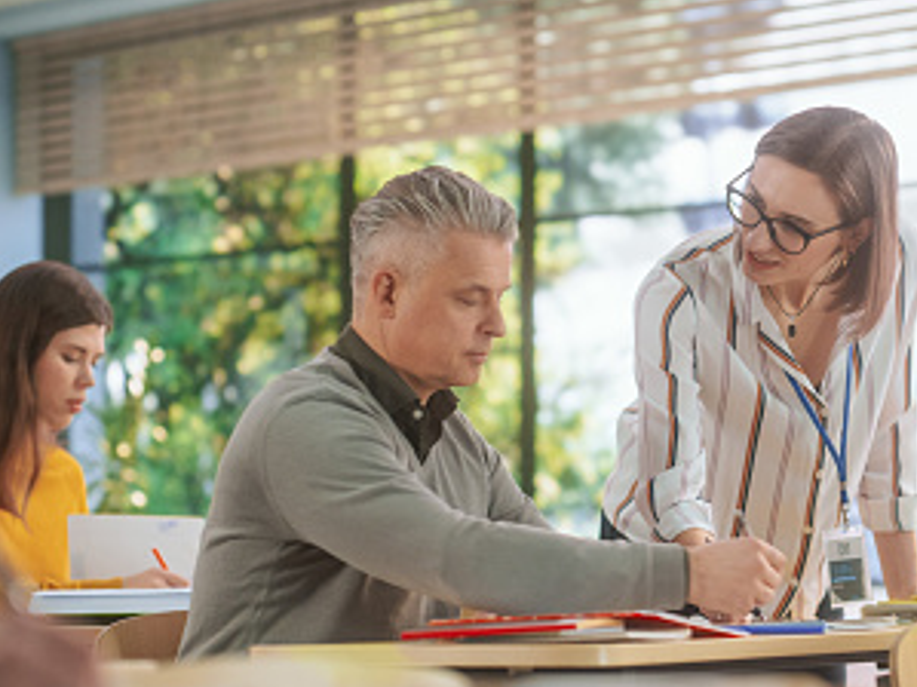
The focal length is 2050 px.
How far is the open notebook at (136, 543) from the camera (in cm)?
421.5
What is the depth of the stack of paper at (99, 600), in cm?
361.7
